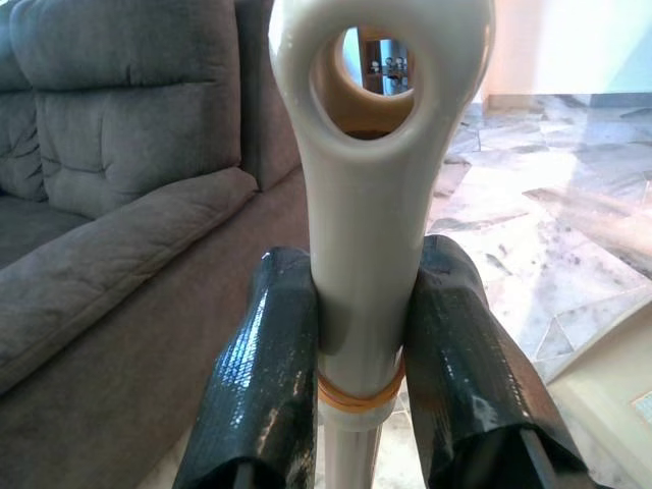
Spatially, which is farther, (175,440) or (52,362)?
(175,440)

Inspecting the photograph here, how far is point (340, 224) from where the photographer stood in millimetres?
68

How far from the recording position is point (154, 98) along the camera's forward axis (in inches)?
32.44

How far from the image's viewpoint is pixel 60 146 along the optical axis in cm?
105.3

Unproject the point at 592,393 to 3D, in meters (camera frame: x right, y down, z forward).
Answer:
(0.284, 0.165, 0.447)

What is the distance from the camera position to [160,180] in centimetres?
84.9

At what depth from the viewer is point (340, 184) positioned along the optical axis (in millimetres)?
63

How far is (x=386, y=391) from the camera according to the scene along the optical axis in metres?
0.100

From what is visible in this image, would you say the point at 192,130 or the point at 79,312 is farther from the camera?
the point at 192,130

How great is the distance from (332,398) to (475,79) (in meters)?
0.076

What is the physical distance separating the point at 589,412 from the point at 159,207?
0.721m

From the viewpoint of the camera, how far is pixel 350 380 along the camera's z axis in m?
0.095

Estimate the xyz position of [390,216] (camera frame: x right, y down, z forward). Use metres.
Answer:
(0.010, -0.004, 0.065)

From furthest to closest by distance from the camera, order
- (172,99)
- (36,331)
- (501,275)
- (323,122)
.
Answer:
(501,275), (172,99), (36,331), (323,122)

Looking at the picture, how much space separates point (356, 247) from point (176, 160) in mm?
838

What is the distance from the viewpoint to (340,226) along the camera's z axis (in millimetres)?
68

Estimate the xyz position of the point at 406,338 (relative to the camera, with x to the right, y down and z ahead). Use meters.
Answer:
(0.016, 0.020, 0.085)

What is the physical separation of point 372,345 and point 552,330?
1.097 metres

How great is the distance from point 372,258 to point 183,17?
2.820ft

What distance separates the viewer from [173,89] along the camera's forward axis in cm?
80.7

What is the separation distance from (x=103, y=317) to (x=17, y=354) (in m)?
0.118

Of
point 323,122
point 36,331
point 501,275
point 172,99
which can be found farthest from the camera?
point 501,275

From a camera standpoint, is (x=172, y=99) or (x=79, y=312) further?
(x=172, y=99)
